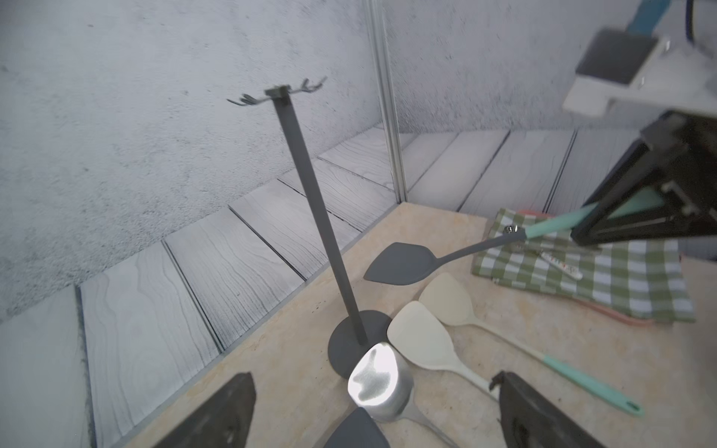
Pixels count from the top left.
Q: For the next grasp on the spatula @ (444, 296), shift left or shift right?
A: Should be right.
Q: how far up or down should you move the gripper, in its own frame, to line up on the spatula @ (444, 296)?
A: You'd move 23.0 centimetres down.
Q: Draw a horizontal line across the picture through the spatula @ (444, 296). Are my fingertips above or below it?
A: In the picture, the fingertips are below the spatula @ (444, 296).
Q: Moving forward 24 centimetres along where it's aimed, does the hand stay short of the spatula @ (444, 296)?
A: yes
